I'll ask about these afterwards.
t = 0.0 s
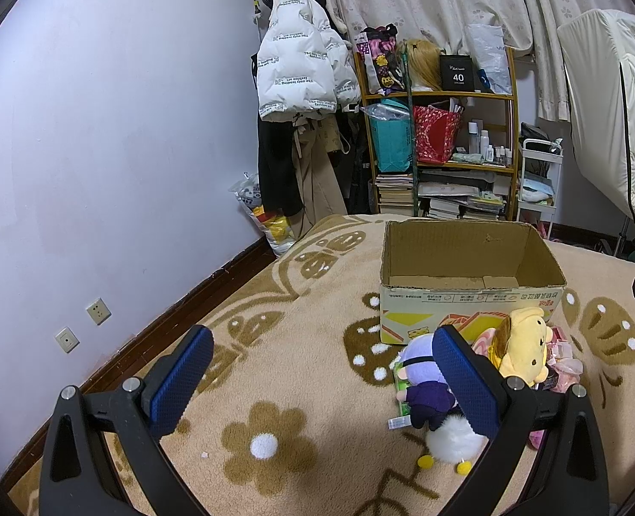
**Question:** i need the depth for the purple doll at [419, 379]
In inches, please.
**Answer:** 9.0 inches.

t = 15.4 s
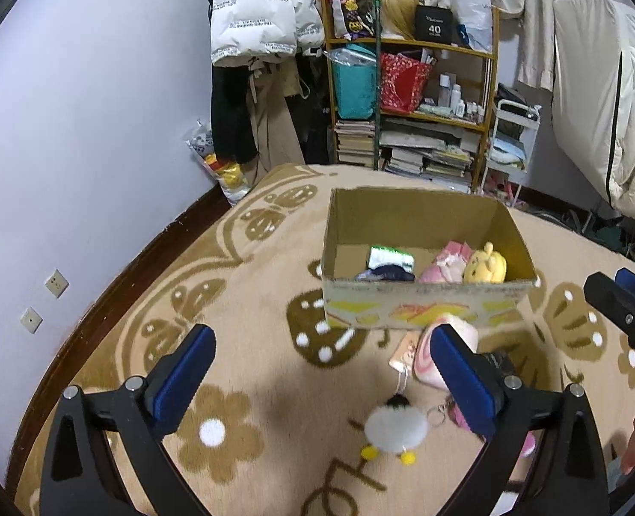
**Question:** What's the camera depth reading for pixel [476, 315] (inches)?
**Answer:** 10.6 inches.

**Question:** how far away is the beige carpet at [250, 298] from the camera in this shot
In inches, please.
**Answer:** 14.2 inches.

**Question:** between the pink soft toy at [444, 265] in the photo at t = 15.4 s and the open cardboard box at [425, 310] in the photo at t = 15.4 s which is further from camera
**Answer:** The pink soft toy.

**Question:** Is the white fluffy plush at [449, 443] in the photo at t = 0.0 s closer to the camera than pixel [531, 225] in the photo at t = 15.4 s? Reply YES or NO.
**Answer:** YES.

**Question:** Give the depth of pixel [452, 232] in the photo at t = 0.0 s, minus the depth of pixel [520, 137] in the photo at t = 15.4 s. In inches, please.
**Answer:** -21.1 inches.

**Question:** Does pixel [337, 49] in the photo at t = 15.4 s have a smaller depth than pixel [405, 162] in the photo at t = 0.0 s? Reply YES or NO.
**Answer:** YES.

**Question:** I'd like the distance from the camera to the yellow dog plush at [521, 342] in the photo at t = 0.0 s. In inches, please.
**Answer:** 7.8 inches.

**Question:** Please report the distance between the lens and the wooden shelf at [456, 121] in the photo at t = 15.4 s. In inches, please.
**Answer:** 33.9 inches.

